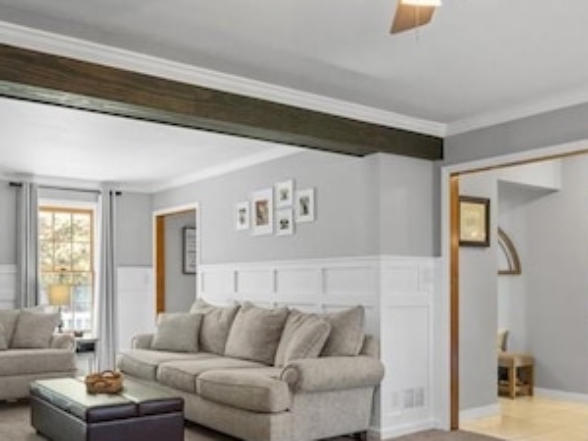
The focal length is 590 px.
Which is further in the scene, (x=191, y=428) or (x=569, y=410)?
(x=569, y=410)

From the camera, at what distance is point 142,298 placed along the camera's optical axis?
25.8 feet

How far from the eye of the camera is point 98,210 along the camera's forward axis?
750 cm

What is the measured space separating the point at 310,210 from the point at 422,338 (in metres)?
1.47

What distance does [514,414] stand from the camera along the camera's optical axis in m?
5.96

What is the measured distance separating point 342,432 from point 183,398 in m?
1.22

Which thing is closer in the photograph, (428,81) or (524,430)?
(428,81)

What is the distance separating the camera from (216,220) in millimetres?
6755

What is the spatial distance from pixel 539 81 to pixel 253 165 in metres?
2.81

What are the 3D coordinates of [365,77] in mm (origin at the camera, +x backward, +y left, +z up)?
(-4137, -417, 902)

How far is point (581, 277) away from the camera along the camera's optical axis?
6.88 meters

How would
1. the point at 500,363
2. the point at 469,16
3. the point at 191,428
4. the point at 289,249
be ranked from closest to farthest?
the point at 469,16 → the point at 191,428 → the point at 289,249 → the point at 500,363

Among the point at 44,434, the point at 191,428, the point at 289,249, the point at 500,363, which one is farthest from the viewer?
the point at 500,363

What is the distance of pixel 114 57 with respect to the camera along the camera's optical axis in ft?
11.0

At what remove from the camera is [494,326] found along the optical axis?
6.02 meters

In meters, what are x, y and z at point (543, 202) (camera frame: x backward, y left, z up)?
(-7.32, -2.66, 0.14)

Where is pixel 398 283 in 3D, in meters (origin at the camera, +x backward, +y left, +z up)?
(-5.09, -0.81, -0.53)

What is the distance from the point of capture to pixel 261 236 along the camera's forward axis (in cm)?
612

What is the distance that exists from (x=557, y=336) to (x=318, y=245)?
3094mm

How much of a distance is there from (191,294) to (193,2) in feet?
19.9

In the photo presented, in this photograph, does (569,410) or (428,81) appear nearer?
(428,81)

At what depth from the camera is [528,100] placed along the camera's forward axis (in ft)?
15.7

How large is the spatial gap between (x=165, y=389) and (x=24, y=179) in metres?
3.61
